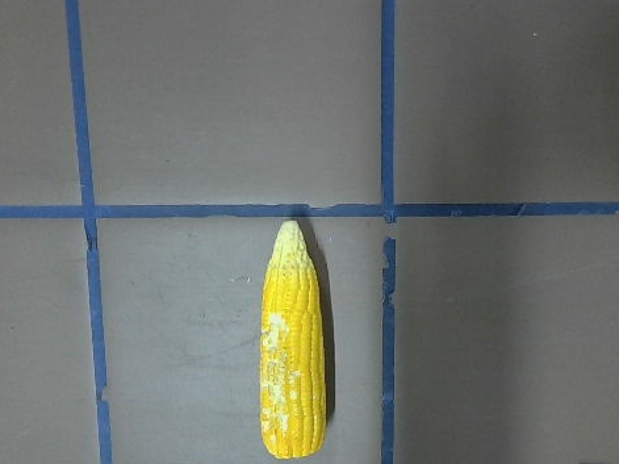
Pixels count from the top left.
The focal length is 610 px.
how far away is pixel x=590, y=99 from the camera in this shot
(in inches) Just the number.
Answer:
18.0
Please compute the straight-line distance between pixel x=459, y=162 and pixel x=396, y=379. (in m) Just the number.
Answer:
0.182
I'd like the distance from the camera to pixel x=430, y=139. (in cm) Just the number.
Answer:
46.9
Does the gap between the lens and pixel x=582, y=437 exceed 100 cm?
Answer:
nope
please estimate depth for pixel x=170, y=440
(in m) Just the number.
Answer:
0.514
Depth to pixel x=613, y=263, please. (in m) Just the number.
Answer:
0.469
